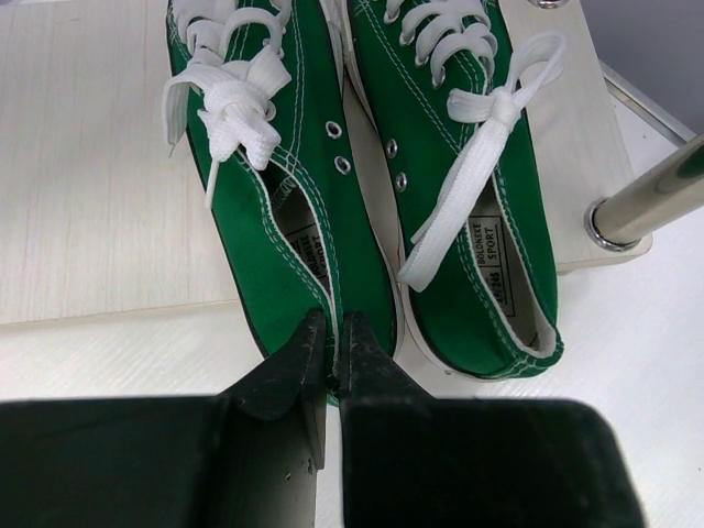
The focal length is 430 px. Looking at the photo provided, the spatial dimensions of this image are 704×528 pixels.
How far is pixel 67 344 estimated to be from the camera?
26.8 centimetres

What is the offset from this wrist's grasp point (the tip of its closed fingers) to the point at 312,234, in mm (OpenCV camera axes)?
(-9, -28, -2)

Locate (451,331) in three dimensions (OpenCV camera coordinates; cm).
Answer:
(3.7, 2.4, 16.5)

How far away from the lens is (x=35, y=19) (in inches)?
10.08

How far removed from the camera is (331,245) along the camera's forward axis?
0.466 feet

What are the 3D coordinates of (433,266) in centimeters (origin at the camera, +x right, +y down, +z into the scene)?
(2.8, -0.1, 15.5)

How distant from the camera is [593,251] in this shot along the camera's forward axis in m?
0.223

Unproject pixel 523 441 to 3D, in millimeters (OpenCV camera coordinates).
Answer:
(13, 13, 32)

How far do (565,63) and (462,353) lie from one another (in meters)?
0.197

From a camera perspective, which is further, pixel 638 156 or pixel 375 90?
pixel 638 156

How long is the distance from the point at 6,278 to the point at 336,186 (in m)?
0.180

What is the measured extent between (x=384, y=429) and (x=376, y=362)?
0.064 metres

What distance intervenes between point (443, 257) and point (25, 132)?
0.238 m

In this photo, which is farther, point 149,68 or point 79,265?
point 149,68

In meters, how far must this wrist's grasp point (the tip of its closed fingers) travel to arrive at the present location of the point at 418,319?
0.042

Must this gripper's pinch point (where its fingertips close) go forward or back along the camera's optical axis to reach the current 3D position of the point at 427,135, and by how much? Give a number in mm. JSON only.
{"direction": "forward", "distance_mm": 21}

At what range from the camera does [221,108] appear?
0.132 meters

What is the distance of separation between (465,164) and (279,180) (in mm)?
64

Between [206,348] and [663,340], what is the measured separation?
0.960ft

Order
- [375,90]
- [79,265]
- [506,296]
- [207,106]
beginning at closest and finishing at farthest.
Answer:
[207,106]
[506,296]
[375,90]
[79,265]

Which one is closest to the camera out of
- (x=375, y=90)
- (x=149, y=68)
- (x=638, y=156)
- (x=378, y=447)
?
(x=378, y=447)

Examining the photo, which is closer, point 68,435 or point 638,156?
point 68,435

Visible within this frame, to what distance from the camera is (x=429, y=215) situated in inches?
6.14

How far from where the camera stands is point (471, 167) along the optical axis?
0.478ft

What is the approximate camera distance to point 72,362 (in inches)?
10.46

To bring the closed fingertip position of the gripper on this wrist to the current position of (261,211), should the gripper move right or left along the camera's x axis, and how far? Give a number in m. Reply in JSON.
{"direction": "left", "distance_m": 0.027}

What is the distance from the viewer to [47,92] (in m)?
0.242
